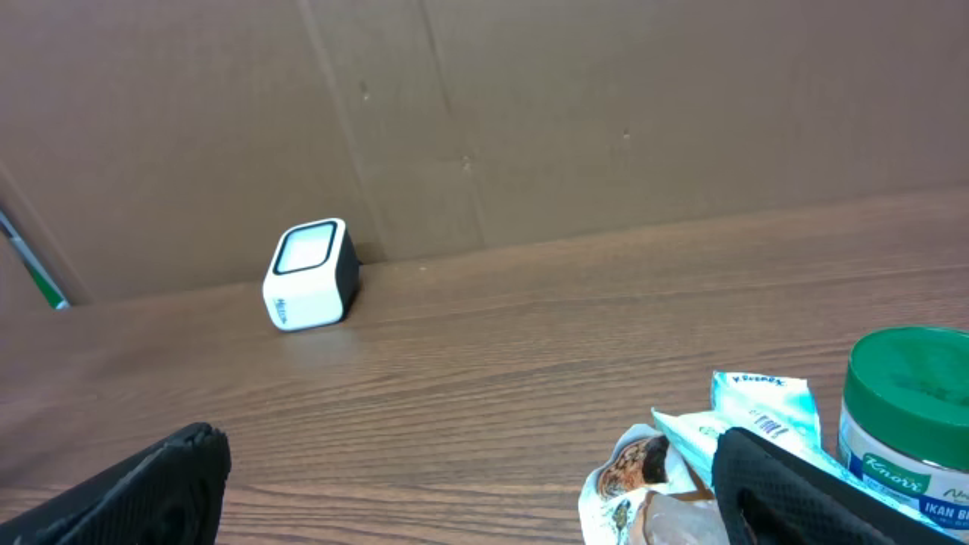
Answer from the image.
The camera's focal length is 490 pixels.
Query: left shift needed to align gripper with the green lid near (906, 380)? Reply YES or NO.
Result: NO.
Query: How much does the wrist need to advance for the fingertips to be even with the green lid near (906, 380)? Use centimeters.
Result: 9.8 cm.
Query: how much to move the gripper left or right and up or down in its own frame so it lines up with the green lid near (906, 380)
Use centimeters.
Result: Right by 18.0 cm / down by 5.7 cm.
